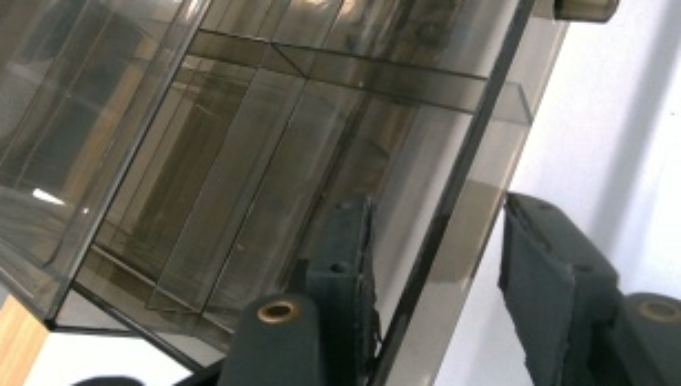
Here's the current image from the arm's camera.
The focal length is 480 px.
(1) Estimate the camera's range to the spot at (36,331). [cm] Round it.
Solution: Somewhere near 32 cm.
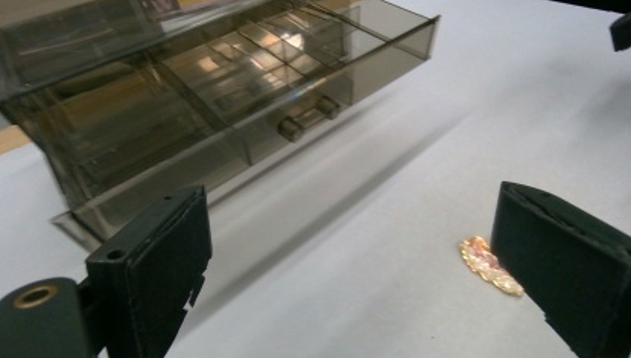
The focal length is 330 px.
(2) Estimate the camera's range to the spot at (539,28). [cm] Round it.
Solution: Somewhere near 38 cm.
